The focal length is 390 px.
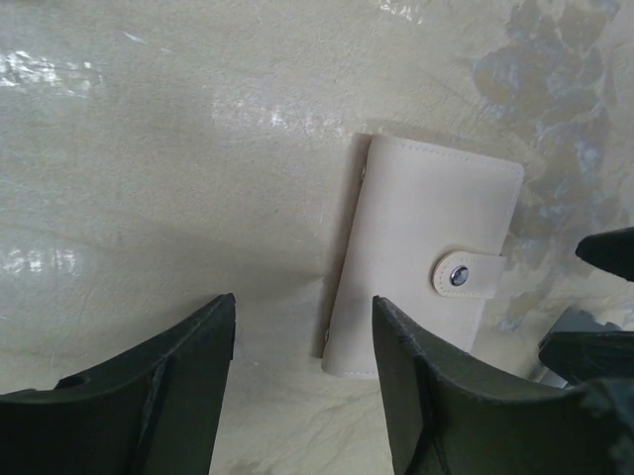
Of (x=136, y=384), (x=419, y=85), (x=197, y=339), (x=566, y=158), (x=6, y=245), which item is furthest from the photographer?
(x=566, y=158)

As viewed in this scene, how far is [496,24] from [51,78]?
17.0 cm

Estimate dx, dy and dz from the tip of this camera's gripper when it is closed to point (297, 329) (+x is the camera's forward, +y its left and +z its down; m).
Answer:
(0.021, 0.003, 0.014)

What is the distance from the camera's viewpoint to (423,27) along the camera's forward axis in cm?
15.3

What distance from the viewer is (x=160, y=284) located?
142mm

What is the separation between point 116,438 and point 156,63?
110 mm

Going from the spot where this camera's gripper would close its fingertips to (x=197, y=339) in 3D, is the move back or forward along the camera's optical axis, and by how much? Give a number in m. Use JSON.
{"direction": "back", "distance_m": 0.047}

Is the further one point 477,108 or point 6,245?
point 477,108

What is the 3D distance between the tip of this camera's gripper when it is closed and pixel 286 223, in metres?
0.033

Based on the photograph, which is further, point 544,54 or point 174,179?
point 544,54

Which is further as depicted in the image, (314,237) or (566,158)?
(566,158)

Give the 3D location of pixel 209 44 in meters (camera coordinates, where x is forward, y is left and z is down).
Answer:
(0.127, 0.038, -0.065)

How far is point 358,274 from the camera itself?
15.8 centimetres

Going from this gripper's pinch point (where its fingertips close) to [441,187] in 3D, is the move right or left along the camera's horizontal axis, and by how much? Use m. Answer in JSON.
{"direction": "right", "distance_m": 0.055}

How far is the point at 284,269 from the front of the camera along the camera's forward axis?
0.522ft

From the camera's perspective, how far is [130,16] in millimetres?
117

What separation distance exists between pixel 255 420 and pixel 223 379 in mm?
59

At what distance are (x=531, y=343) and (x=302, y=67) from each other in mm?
205

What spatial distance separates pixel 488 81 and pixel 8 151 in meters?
0.183

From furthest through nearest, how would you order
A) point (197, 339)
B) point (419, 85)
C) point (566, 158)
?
point (566, 158)
point (419, 85)
point (197, 339)

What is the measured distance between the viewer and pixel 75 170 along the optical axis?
0.403 feet

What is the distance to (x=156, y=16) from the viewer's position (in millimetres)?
120

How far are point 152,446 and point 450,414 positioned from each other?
0.185 ft

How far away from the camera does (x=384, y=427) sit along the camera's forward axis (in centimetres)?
20.5

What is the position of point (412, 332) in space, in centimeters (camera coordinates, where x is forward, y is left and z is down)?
(10.3, -2.4, 2.5)

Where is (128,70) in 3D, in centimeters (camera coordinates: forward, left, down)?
(12.1, 6.2, -5.4)

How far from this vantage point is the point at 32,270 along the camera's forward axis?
0.413ft
